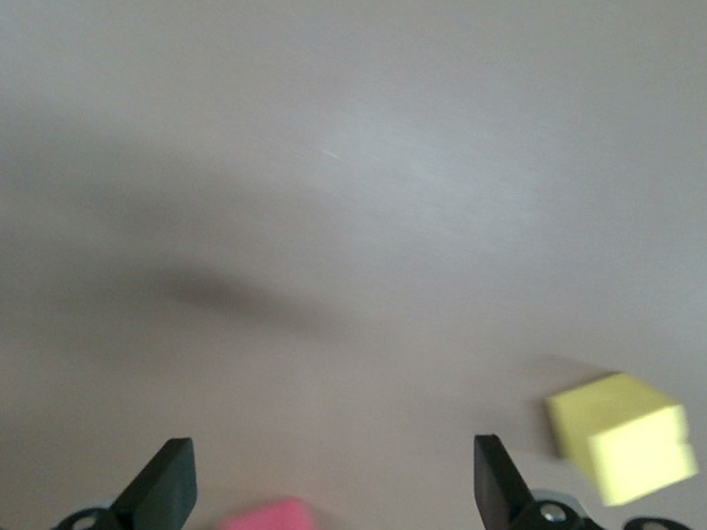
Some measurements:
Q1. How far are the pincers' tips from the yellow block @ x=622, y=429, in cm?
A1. 24.1 cm

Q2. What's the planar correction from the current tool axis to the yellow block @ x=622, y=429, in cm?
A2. 18.3 cm to the right, 6.5 cm down

